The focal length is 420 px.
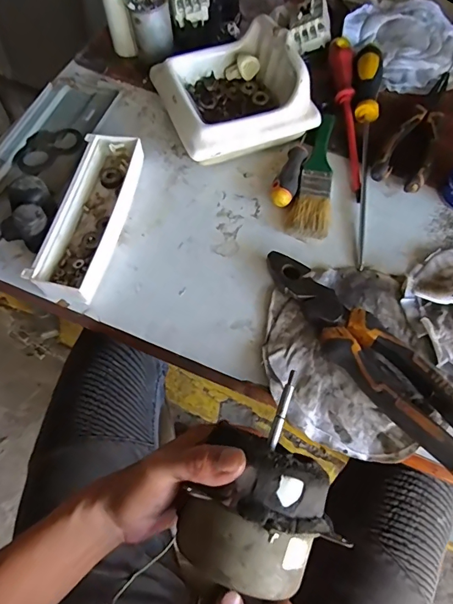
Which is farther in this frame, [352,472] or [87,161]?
[352,472]

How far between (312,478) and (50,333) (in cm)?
105.0

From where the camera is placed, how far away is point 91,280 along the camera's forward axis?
0.385m

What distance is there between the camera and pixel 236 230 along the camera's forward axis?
1.405ft

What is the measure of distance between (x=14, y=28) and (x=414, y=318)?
120.7 cm

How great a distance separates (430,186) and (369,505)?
354 mm

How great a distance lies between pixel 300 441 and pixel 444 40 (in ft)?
2.809

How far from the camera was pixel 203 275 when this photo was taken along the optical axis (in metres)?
0.406

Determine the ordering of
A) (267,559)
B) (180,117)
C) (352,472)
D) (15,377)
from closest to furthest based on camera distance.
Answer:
(267,559), (180,117), (352,472), (15,377)

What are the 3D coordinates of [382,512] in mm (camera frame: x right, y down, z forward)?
(168, 226, 446)

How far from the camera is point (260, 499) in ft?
0.893

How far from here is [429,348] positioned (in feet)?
1.166

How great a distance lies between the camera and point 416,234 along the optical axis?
42.0 centimetres

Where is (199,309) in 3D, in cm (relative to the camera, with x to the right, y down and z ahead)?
(-2.5, 0.7, 38.9)

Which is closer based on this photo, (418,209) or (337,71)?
(418,209)

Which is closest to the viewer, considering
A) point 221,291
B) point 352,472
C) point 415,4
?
point 221,291

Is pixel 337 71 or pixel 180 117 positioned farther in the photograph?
pixel 337 71

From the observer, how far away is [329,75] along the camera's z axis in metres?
0.503

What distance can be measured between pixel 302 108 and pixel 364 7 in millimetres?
237

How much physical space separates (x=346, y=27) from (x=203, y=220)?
0.335 metres

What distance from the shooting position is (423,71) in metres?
0.509

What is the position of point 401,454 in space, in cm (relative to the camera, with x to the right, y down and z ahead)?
(13.7, 11.9, 32.6)

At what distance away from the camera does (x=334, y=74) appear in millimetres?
497
